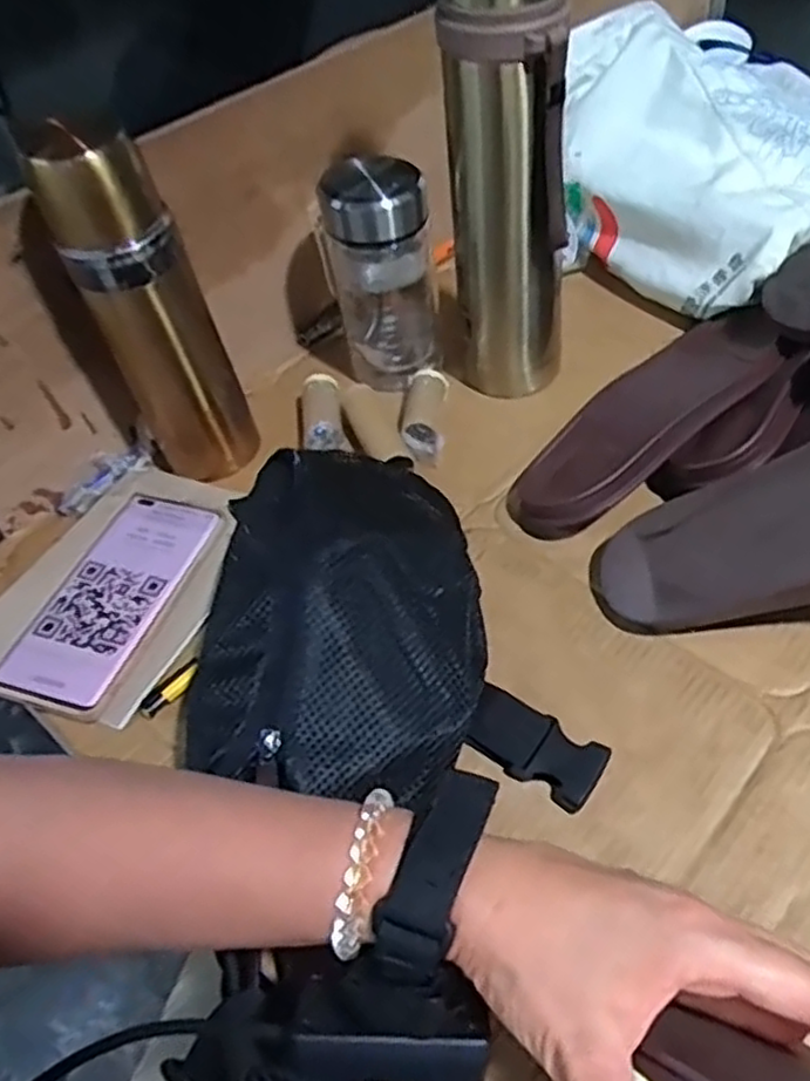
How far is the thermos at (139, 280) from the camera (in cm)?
51.8
